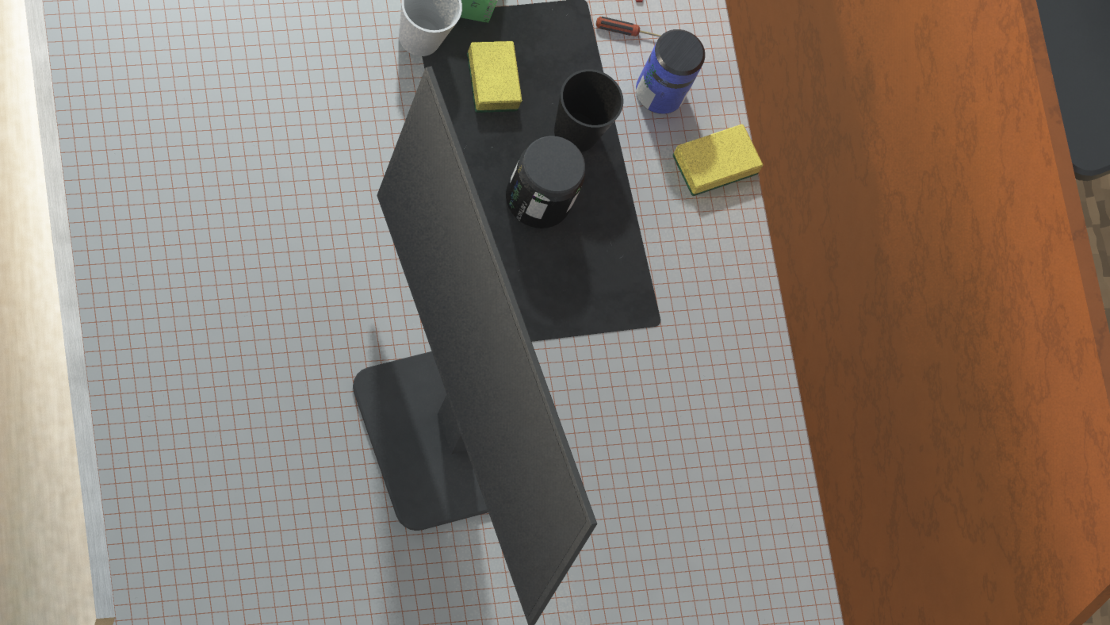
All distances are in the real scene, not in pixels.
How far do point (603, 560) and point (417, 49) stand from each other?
71.5 cm

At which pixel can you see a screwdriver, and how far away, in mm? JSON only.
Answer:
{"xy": [620, 27], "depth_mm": 5068}

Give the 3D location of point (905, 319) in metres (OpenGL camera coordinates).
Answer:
(0.464, -0.009, -5.126)

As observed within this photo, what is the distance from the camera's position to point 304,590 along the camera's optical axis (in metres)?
4.70

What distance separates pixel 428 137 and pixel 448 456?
1.522ft

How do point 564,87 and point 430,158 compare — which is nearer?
point 430,158

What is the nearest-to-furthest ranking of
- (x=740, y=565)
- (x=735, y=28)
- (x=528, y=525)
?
(x=528, y=525) → (x=740, y=565) → (x=735, y=28)

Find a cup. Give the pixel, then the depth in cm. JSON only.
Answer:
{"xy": [426, 24], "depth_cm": 502.5}

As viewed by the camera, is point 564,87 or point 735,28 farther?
point 735,28

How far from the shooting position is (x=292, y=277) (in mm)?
4854

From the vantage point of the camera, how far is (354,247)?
16.033 feet

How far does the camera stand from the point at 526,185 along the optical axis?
4866mm

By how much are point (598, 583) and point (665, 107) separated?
656 mm

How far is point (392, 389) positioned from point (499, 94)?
0.43 metres

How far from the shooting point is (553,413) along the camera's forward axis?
4.34 meters

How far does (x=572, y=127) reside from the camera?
4.92 meters

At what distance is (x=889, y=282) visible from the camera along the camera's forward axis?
16.988ft

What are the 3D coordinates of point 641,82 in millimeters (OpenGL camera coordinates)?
(112, 298, -5018)

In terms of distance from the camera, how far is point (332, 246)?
4.88m
